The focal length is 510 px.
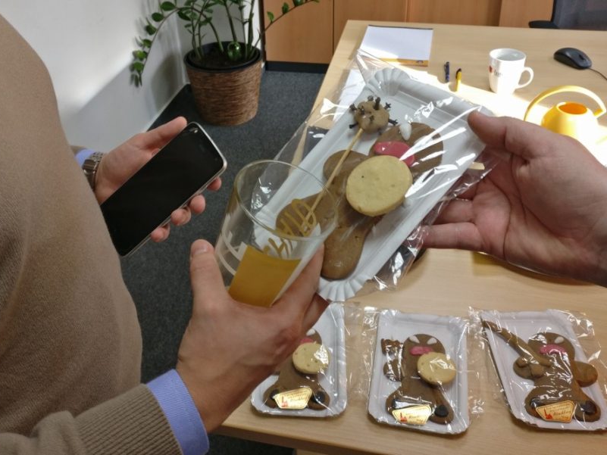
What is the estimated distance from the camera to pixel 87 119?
2.17 metres

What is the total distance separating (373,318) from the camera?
95cm

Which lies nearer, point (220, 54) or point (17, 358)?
point (17, 358)

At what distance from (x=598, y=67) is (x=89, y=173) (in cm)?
159

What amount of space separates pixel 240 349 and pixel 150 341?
1320 mm

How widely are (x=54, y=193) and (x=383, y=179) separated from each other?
1.39 feet

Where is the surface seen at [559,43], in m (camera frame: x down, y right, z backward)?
(-0.64, 0.89, -1.83)

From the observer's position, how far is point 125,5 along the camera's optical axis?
8.03ft

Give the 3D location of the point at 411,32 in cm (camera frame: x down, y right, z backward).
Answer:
(-72, 40, -191)

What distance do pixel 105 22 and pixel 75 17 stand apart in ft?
0.81

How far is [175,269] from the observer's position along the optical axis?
209cm

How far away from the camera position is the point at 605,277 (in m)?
0.87

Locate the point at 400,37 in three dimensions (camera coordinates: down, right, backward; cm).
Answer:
(-69, 35, -187)

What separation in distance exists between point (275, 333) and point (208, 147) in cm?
39

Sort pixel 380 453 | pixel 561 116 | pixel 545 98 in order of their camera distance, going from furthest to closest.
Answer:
pixel 545 98 → pixel 561 116 → pixel 380 453

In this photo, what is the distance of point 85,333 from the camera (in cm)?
63

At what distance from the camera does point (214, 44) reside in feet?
9.31

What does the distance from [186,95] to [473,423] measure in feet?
9.14

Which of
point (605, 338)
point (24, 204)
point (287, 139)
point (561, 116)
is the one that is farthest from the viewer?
point (287, 139)

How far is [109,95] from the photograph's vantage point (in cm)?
235

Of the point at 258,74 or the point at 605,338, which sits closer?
the point at 605,338

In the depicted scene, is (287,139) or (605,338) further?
(287,139)

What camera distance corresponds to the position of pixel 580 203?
85cm
